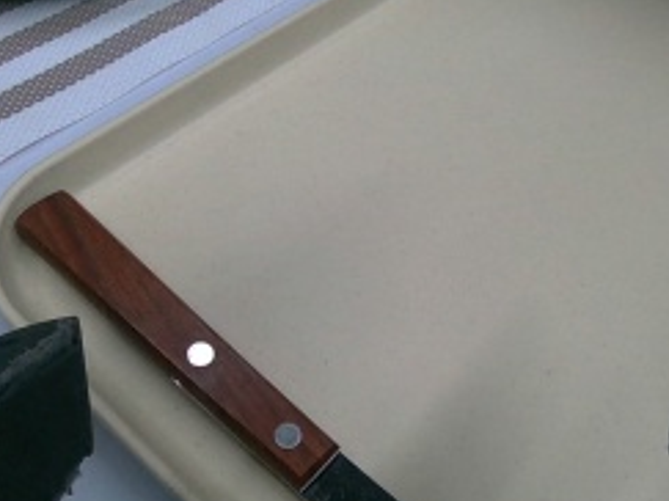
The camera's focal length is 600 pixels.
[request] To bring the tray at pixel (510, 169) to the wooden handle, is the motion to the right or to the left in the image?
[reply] Left
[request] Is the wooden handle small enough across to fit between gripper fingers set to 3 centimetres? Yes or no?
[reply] Yes
